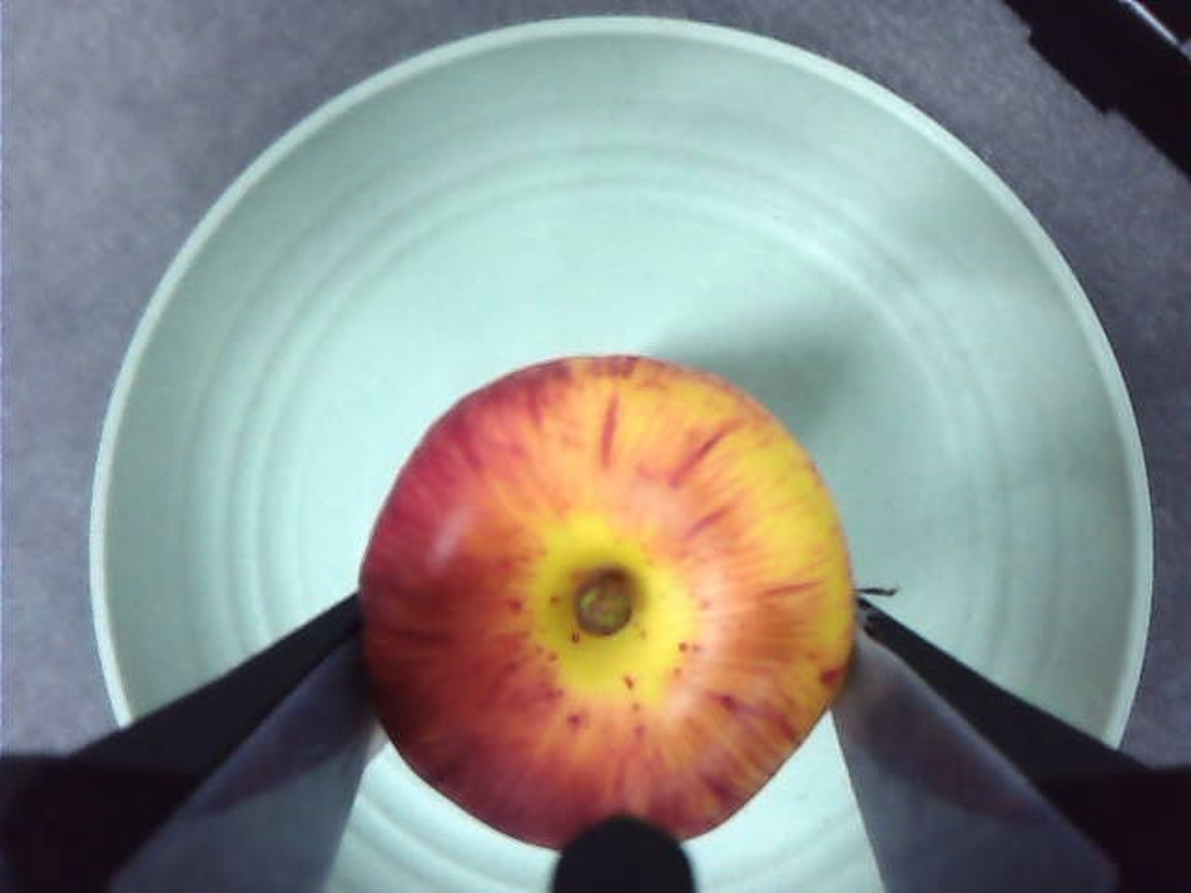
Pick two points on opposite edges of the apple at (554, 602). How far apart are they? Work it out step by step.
True span ~ 6.6 cm
Edge pixels: (363, 617), (851, 581)
Apparent span = sqrt((851 - 363)**2 + (617 - 581)**2) = 489 px
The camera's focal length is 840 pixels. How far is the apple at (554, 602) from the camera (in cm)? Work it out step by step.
Depth = focal length * true span / apparent span = 840 * 6.6 / 489 = 11.3 cm
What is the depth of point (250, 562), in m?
0.17
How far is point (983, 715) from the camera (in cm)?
10.1
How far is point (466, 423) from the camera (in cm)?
11.2
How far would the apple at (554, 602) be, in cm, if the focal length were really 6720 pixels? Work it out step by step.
Depth = focal length * true span / apparent span = 6720 * 6.6 / 489 = 90.7 cm
